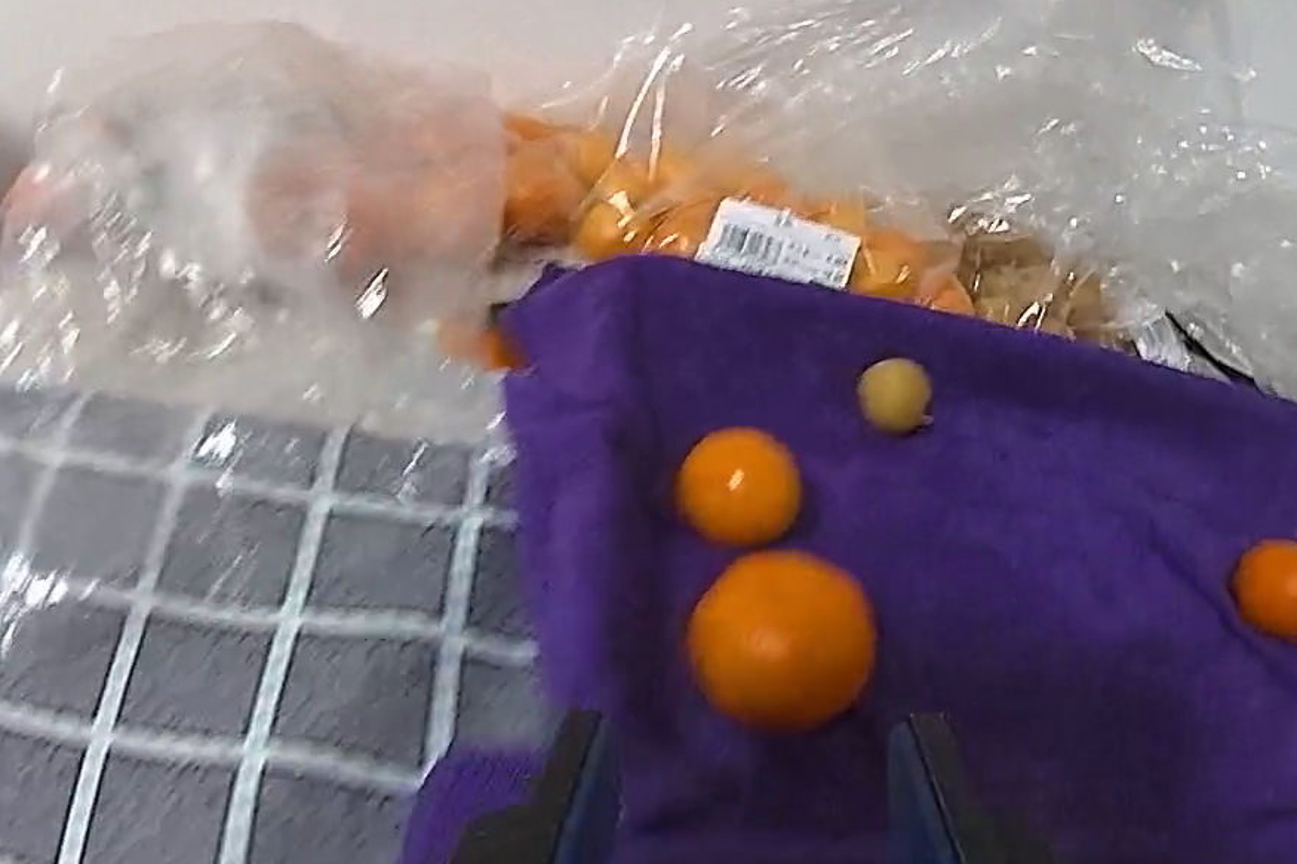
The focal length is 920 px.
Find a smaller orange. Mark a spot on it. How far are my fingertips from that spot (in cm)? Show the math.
Where the fingertips would meet: pixel (754, 743), depth ≈ 13.1 cm
Smaller orange: pixel (740, 486), depth ≈ 24.0 cm
Forward = object depth - fingertip depth = 24.0 - 13.1 = 10.9 cm
Right of the fingertips ≈ -0.4 cm
Down from the fingertips ≈ -4.0 cm
Total distance = √(forward² + right² + down²) = √(10.9² + (-0.4)² + (-4.0)²) = 11.6 cm
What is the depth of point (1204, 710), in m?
0.260
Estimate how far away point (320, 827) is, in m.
0.170
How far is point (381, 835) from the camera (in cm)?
17.5
